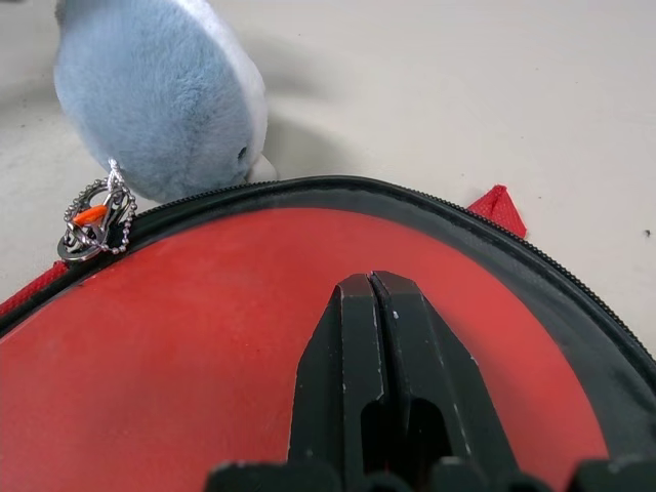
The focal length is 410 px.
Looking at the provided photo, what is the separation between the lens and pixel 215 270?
4.71 inches

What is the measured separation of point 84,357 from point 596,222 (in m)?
0.176

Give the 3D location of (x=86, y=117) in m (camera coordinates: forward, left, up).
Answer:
(0.131, 0.078, 0.042)

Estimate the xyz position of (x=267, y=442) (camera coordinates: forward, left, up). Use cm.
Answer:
(9.0, 1.2, -4.4)

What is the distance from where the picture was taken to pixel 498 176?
0.556 ft

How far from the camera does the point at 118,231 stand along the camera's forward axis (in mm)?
123

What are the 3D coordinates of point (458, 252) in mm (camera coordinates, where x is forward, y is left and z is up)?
(123, -42, -2)

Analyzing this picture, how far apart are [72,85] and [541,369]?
0.526 feet

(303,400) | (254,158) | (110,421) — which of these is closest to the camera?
(303,400)

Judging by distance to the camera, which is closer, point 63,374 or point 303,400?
point 303,400

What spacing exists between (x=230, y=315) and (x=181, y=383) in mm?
21

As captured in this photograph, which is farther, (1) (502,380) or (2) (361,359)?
(1) (502,380)

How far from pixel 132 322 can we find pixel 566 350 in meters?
0.116

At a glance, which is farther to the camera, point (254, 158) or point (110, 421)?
point (254, 158)

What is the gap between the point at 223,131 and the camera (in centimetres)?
13.4

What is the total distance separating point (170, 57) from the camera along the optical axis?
0.120 m

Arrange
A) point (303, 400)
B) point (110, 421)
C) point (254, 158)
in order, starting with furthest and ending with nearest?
point (254, 158), point (110, 421), point (303, 400)

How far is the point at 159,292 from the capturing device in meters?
0.116

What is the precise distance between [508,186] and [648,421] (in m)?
0.099

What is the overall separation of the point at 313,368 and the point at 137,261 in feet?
0.258

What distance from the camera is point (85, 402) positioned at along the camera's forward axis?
0.098 meters

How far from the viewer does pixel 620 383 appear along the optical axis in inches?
3.80

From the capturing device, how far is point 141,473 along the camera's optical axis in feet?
0.286
